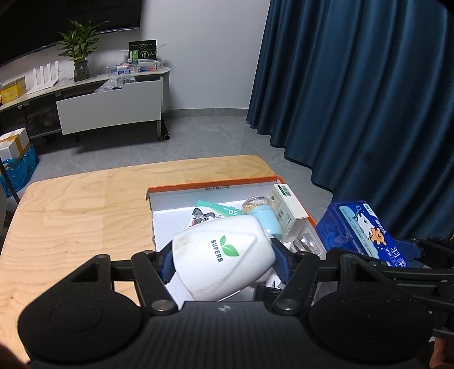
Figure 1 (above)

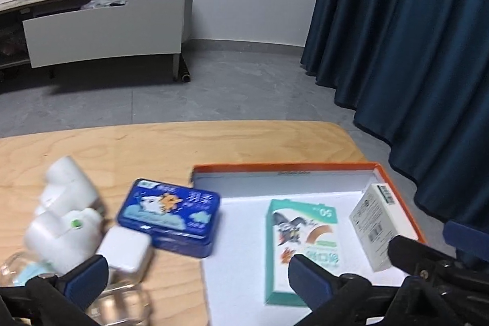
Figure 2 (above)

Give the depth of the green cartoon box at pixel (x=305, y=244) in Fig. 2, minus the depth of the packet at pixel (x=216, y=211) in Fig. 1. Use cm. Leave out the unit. -4.8
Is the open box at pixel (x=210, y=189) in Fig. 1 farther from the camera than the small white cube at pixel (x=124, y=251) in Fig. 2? Yep
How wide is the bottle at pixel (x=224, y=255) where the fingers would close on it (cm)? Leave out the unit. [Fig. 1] 5.7
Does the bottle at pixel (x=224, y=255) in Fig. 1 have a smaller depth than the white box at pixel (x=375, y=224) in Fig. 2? Yep
